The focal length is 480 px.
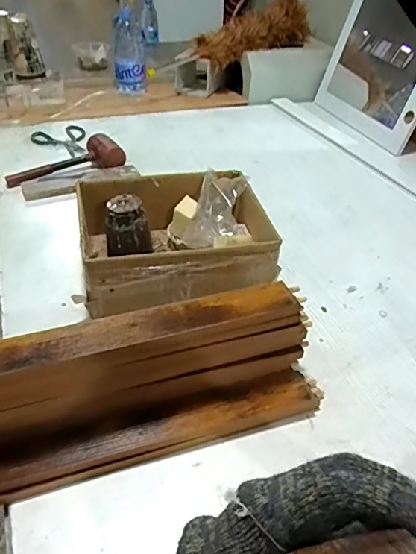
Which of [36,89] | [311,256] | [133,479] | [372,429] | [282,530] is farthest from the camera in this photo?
[36,89]

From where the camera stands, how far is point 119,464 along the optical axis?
58.5 cm

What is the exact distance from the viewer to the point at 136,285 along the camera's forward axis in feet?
2.451

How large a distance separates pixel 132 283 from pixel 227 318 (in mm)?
213

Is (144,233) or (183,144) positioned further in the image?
(183,144)

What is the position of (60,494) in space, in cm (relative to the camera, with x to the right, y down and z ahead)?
(-17.4, 25.5, 55.9)

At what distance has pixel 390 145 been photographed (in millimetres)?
1379

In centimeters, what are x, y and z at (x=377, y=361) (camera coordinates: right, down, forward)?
(26.4, 13.1, 74.8)

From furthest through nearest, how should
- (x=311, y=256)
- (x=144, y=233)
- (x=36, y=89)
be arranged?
(x=36, y=89)
(x=311, y=256)
(x=144, y=233)

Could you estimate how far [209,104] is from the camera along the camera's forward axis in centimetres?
158.7

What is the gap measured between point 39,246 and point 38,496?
52.8 centimetres

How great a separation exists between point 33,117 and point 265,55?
2.536 ft

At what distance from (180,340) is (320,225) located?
1.915ft

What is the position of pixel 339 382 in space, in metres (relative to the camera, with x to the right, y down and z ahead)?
(0.194, 0.156, 0.707)

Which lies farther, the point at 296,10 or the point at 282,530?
the point at 296,10

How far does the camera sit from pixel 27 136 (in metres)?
1.327

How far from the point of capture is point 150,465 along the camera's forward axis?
1.939 feet

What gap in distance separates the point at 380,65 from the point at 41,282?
5.157 feet

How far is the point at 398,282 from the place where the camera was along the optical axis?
0.902m

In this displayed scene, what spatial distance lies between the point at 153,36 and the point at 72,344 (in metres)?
1.781

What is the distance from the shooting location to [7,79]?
146.0cm

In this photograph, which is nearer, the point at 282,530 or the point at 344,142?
the point at 282,530

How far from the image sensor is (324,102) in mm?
1607
